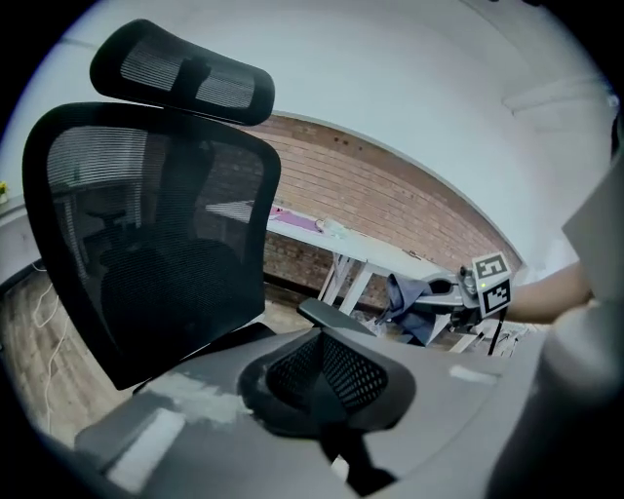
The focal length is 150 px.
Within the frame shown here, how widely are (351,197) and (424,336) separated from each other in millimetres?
1039

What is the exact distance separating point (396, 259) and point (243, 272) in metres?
0.787

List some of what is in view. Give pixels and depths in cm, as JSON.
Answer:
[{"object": "cloth", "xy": [411, 295], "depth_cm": 23.4}]

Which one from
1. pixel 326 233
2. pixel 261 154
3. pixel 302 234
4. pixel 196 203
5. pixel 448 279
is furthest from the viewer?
pixel 326 233

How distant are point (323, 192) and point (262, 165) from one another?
0.834 metres

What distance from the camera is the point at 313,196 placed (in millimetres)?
1090

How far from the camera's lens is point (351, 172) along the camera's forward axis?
101.1 centimetres

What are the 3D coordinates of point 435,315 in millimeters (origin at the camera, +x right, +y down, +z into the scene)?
(228, 118, 232)

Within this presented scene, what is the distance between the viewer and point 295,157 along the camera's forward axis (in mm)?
985

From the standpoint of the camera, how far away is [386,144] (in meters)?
0.814

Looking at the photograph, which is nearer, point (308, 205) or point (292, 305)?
point (308, 205)

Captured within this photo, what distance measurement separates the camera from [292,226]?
70.5 cm

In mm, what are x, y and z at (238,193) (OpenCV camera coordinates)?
(-170, -131, 277)

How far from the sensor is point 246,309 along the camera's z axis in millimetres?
369

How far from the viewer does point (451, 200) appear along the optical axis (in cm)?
100.8

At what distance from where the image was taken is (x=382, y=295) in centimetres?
140.5

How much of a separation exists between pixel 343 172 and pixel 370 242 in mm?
558

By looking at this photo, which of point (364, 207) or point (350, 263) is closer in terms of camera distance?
point (350, 263)
